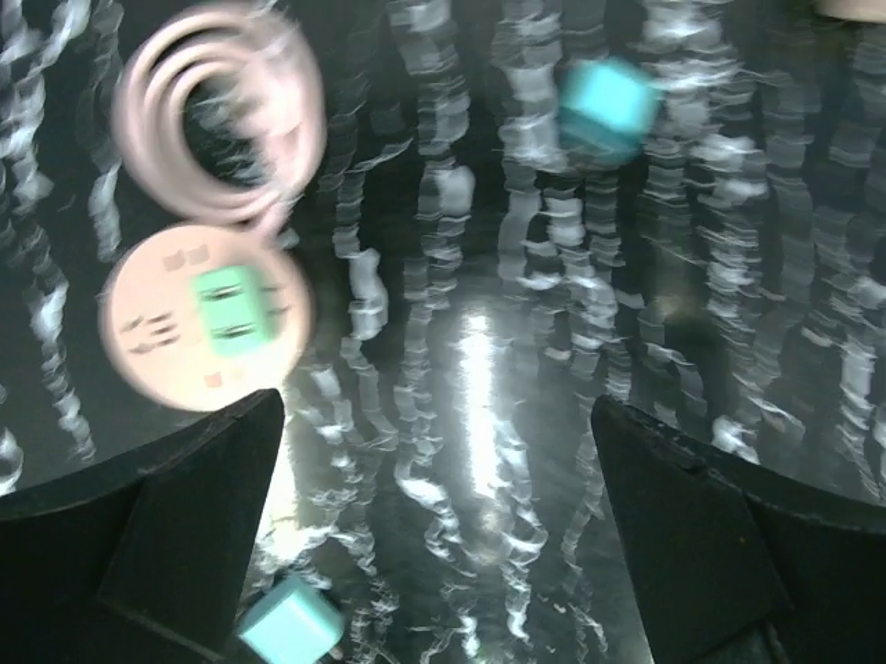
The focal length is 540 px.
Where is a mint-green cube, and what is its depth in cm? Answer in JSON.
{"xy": [236, 311], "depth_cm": 23.8}
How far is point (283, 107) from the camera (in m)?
0.287
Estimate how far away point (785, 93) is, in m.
0.342
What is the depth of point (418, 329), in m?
0.326
